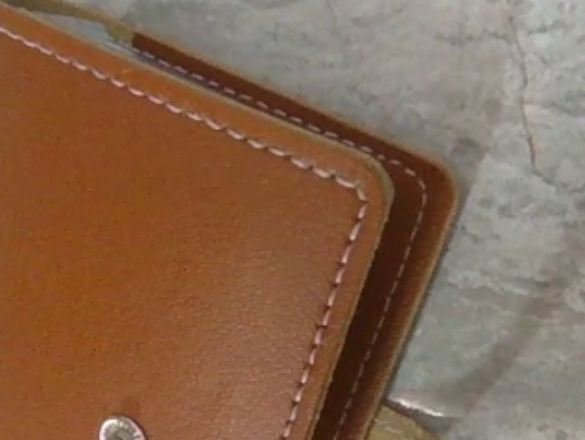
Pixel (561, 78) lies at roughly 9.5 centimeters from the camera.
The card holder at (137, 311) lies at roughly 10.2 centimeters from the camera.
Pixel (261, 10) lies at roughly 11.3 centimeters from the camera.
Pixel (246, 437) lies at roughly 9.7 centimeters from the camera.
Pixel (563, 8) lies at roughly 9.4 centimeters from the camera.
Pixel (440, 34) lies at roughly 10.2 centimeters from the camera.
